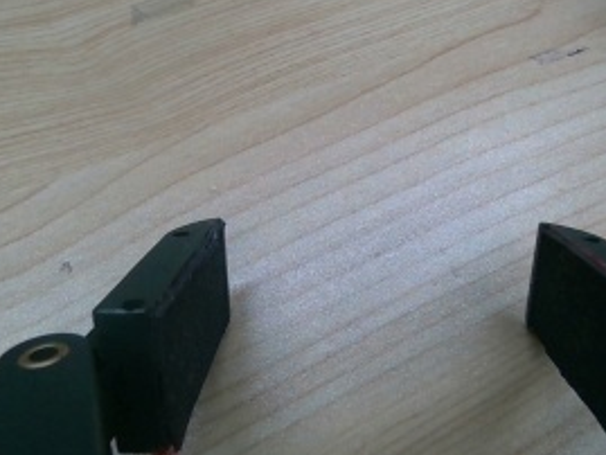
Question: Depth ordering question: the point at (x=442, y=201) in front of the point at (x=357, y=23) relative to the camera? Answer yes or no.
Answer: yes

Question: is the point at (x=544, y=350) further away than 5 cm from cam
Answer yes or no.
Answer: yes

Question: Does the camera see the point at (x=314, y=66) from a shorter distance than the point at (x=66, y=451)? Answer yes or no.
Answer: no

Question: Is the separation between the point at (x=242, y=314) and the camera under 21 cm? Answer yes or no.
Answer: yes

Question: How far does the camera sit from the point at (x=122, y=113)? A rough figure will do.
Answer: The distance from the camera to the point at (x=122, y=113) is 14 cm.

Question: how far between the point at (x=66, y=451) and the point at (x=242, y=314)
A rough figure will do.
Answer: The distance from the point at (x=66, y=451) to the point at (x=242, y=314) is 6 cm.

